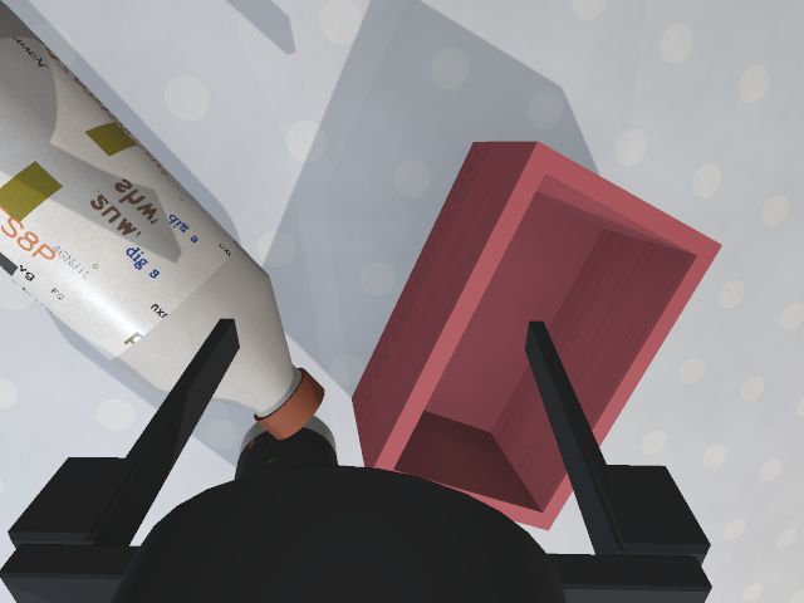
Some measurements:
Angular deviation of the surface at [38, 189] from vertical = 76 degrees
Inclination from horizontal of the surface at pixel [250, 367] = 35 degrees
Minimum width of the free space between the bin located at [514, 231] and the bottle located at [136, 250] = 2.3 cm
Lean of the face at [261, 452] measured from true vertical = 0 degrees
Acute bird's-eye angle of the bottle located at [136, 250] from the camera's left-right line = 52 degrees
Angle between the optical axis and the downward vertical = 21 degrees
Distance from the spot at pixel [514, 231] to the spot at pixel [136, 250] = 12.9 cm
